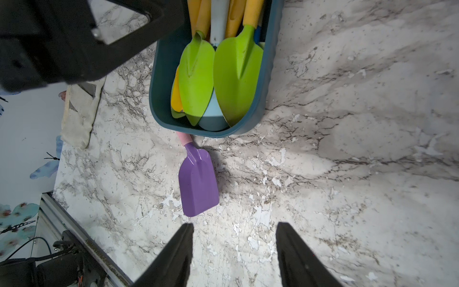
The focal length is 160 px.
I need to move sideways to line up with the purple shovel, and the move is 2.2 inches to the left.
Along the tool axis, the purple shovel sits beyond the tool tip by 5.7 inches.
